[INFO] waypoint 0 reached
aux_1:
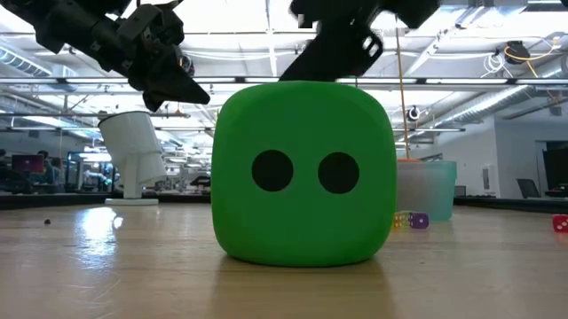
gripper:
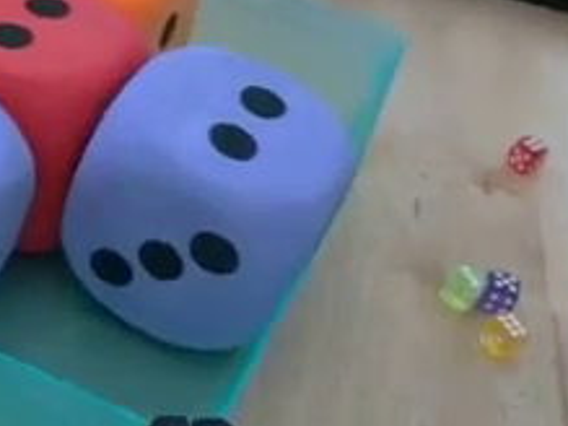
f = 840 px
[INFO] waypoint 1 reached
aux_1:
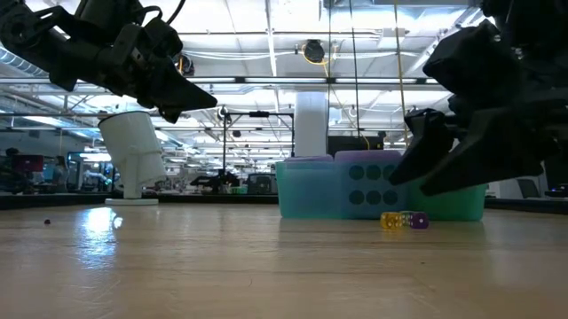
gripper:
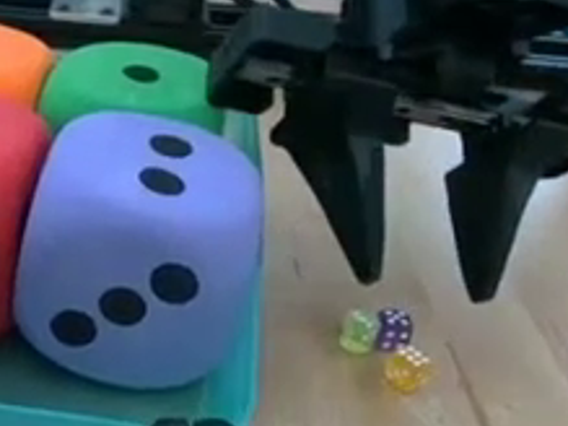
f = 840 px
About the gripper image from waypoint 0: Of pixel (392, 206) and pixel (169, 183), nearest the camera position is pixel (169, 183).
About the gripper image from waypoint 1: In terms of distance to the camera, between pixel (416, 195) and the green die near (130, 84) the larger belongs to pixel (416, 195).
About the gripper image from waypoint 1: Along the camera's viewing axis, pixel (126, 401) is 31.2 centimetres out.
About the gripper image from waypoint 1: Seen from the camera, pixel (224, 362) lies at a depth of 31.5 centimetres.
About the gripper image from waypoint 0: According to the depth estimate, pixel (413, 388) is 33.5 centimetres from the camera.
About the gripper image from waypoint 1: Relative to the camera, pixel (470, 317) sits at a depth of 40.9 centimetres.
